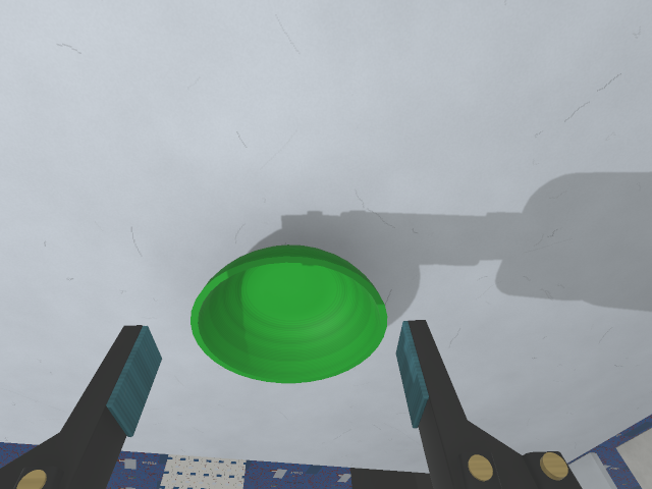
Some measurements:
Question: Estimate the distance that separates the bowl at (288,315) and point (422,449).
Answer: 21.2 centimetres

Question: which of point (194,484) and the bowl at (288,315) does the camera see from farther away
Answer: point (194,484)

Question: Which of these is closer to the viewer: point (154,15) or point (287,455)?
Answer: point (154,15)

Question: I need to know: is point (648,0) nearer the camera than point (67,413) is? Reply YES or NO.
Answer: YES

Question: Ranking point (249,34) and point (422,449) by distance from the camera, which comes out farther?
Answer: point (422,449)

Question: Based on this photo, what's the distance between point (67,413) and point (648,0)?
Answer: 35.6 centimetres

